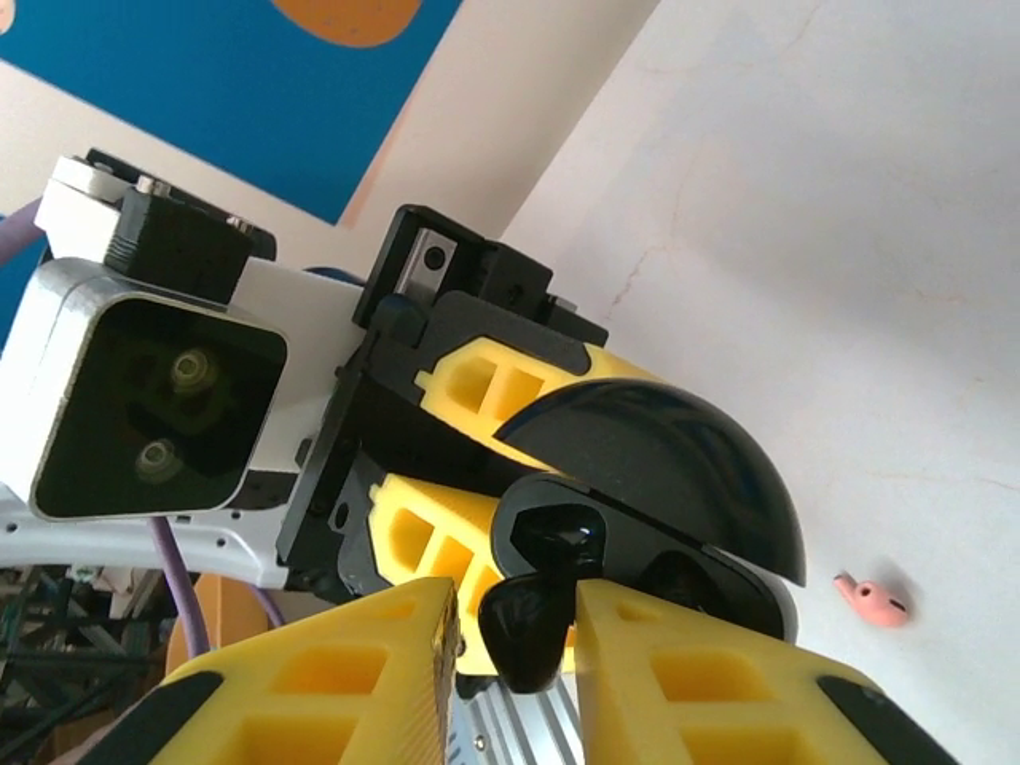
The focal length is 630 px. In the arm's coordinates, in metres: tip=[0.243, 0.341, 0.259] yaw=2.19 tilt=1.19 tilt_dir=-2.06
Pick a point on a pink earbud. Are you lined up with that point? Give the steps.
Pink earbud: at (877, 606)
Going straight down, the gripper lands at: (515, 606)
Offset right in the picture ≈ -0.028 m, after correcting for the viewing angle (in raw pixels, the point is right of the landing spot)
Offset up in the picture ≈ 0.032 m
Picture right, in the arm's axes = (cos(yaw), sin(yaw)) = (cos(2.19), sin(2.19)) = (-0.580, 0.814)
Picture up, in the arm's axes = (-sin(yaw), cos(yaw)) = (-0.814, -0.580)
Move = offset right × picture right + offset up × picture up = -0.028 × (-0.580, 0.814) + 0.032 × (-0.814, -0.580) = (-0.010, -0.041) m
New position = tip + move = (0.243, 0.341) + (-0.010, -0.041) = (0.233, 0.300) m
Distance to move = √((-0.010)² + (-0.041)²) = 0.042 m
Lined up (within 0.02 m)? 0.042 ≥ 0.02, so no
